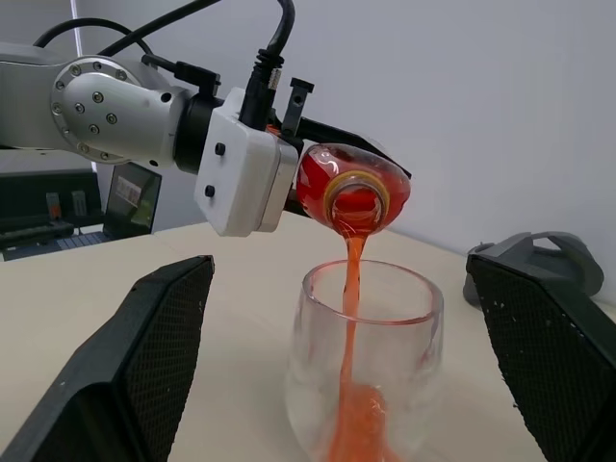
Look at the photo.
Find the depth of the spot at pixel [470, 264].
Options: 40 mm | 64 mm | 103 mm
103 mm
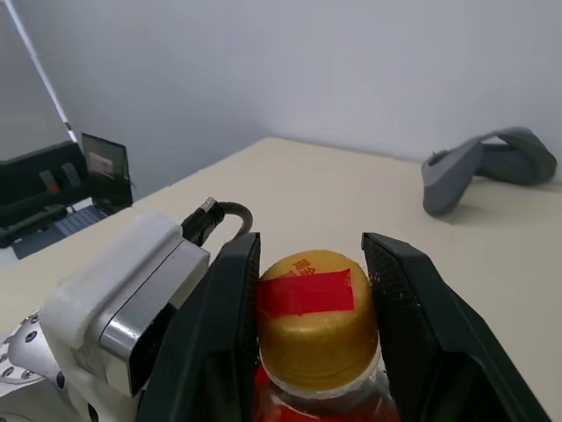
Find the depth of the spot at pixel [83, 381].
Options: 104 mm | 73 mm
104 mm
